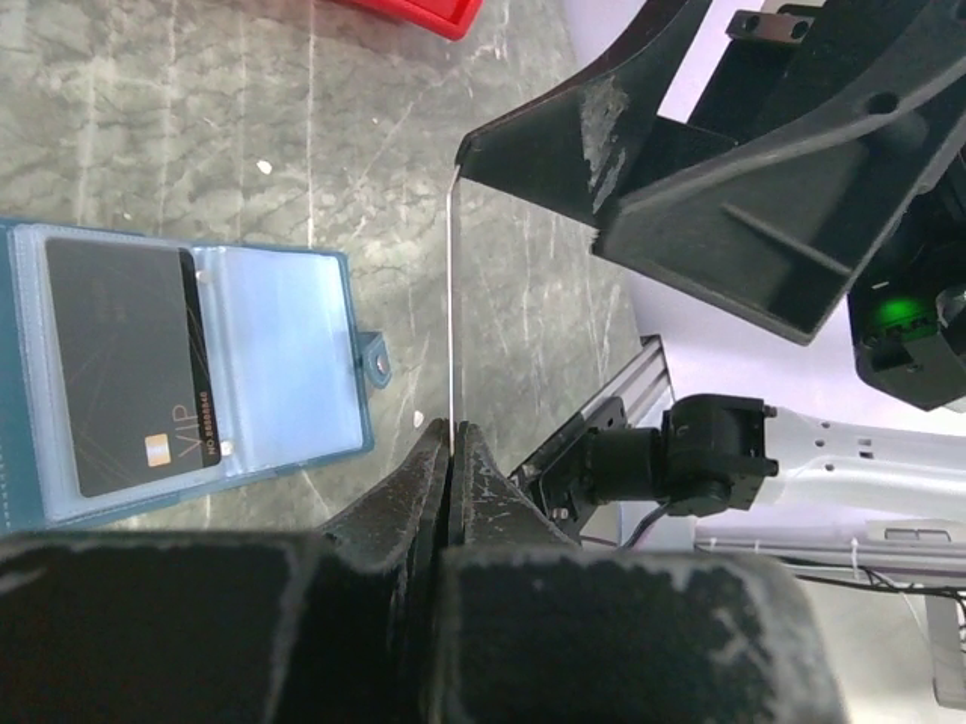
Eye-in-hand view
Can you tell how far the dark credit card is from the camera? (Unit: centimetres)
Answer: 20.9
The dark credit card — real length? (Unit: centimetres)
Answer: 8.5
